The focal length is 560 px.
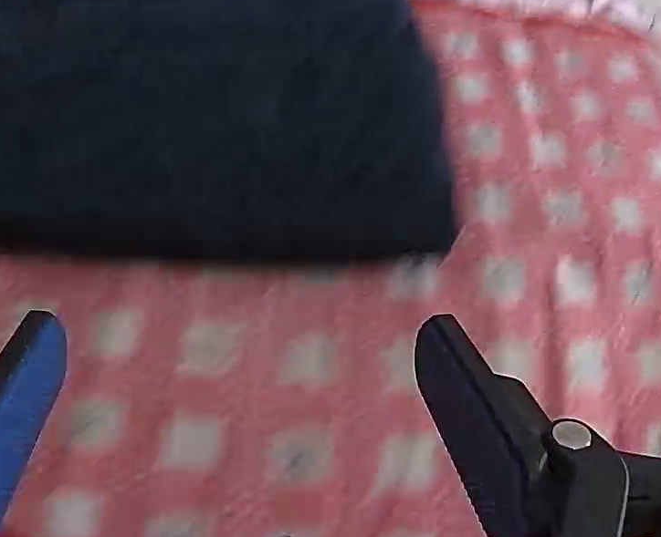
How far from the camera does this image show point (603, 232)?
54.7 centimetres

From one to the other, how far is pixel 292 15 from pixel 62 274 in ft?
1.147

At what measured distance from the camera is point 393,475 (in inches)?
16.75

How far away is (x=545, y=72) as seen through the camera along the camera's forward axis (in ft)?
2.190

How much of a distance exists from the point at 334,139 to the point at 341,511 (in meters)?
0.314

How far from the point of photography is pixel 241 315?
479 mm

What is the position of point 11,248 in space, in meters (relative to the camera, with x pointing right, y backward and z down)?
(-0.304, -0.485, -0.010)

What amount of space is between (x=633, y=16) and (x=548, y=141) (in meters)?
0.389

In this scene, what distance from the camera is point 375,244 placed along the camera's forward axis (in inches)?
19.56

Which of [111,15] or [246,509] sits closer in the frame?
[246,509]

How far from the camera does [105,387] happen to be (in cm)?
44.1

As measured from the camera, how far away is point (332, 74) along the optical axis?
0.515 meters

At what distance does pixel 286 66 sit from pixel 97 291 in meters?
0.277

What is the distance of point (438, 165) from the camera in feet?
1.614

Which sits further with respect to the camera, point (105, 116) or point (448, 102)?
point (448, 102)

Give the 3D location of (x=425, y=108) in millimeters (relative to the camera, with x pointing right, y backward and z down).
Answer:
(91, -505, -145)

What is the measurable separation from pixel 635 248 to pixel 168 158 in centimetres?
48.1

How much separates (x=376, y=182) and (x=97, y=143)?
258 mm

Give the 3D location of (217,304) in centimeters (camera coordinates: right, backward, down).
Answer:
(-9.6, -48.1, 3.2)

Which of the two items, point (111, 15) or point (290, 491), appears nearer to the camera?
point (290, 491)

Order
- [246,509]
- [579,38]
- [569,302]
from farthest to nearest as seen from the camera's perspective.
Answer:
[579,38]
[569,302]
[246,509]

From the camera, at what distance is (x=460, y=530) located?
0.406 metres

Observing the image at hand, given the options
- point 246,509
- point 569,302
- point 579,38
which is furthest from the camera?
point 579,38
